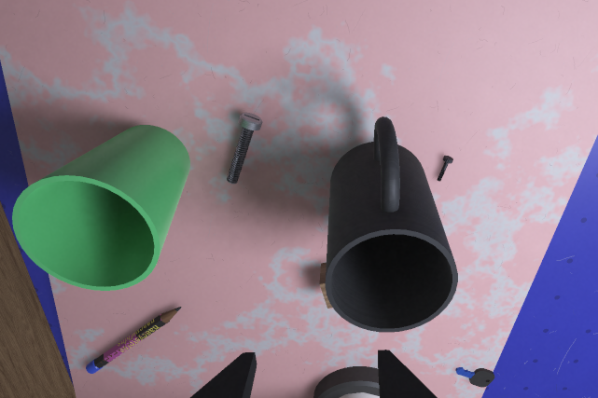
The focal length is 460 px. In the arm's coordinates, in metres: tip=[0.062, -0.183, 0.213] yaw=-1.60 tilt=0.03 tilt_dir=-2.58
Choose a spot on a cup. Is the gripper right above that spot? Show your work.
Cup: at (98, 219)
Going straight down, the gripper lands at: (333, 78)
Offset right in the image ≈ -0.153 m
Offset up in the image ≈ -0.072 m
Image right, in the arm's axes = (cos(yaw), sin(yaw)) = (cos(-1.60), sin(-1.60)) = (-0.029, -1.000)
Image up, in the arm's axes = (-sin(yaw), cos(yaw)) = (1.000, -0.029)
Move = offset right * image right + offset up * image up = -0.153 * (-0.029, -1.000) + (-0.072) * (1.000, -0.029) = (-0.068, 0.155) m
Goal = tip + move = (0.062, -0.183) + (-0.068, 0.155) = (-0.006, -0.028) m
Length of the move = sqrt((-0.068)^2 + 0.155^2) = 0.169 m
Lined up (within 0.02 m)? 0.169 >= 0.02, so no
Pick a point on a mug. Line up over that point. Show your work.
Mug: at (391, 264)
Going straight down, the gripper lands at: (333, 78)
Offset right in the image ≈ 0.035 m
Offset up in the image ≈ -0.114 m
Image right, in the arm's axes = (cos(yaw), sin(yaw)) = (cos(-1.60), sin(-1.60)) = (-0.029, -1.000)
Image up, in the arm's axes = (-sin(yaw), cos(yaw)) = (1.000, -0.029)
Move = offset right * image right + offset up * image up = 0.035 * (-0.029, -1.000) + (-0.114) * (1.000, -0.029) = (-0.115, -0.032) m
Goal = tip + move = (0.062, -0.183) + (-0.115, -0.032) = (-0.053, -0.215) m
Length of the move = sqrt((-0.115)^2 + (-0.032)^2) = 0.119 m
Lined up to begin with (within 0.02 m)? 0.119 >= 0.02, so no
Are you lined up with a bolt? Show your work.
Bolt: at (243, 144)
Going straight down, the gripper lands at: (333, 78)
Offset right in the image ≈ -0.064 m
Offset up in the image ≈ -0.040 m
Image right, in the arm's axes = (cos(yaw), sin(yaw)) = (cos(-1.60), sin(-1.60)) = (-0.029, -1.000)
Image up, in the arm's axes = (-sin(yaw), cos(yaw)) = (1.000, -0.029)
Move = offset right * image right + offset up * image up = -0.064 * (-0.029, -1.000) + (-0.040) * (1.000, -0.029) = (-0.038, 0.065) m
Goal = tip + move = (0.062, -0.183) + (-0.038, 0.065) = (0.024, -0.118) m
Length of the move = sqrt((-0.038)^2 + 0.065^2) = 0.075 m
Lined up (within 0.02 m)? 0.075 >= 0.02, so no
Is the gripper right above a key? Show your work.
Key: at (478, 376)
Going straight down, the gripper lands at: (333, 78)
Offset right in the image ≈ 0.129 m
Offset up in the image ≈ -0.295 m
Image right, in the arm's axes = (cos(yaw), sin(yaw)) = (cos(-1.60), sin(-1.60)) = (-0.029, -1.000)
Image up, in the arm's axes = (-sin(yaw), cos(yaw)) = (1.000, -0.029)
Move = offset right * image right + offset up * image up = 0.129 * (-0.029, -1.000) + (-0.295) * (1.000, -0.029) = (-0.299, -0.120) m
Goal = tip + move = (0.062, -0.183) + (-0.299, -0.120) = (-0.237, -0.303) m
Length of the move = sqrt((-0.299)^2 + (-0.120)^2) = 0.322 m
Lined up (within 0.02 m)? 0.322 >= 0.02, so no
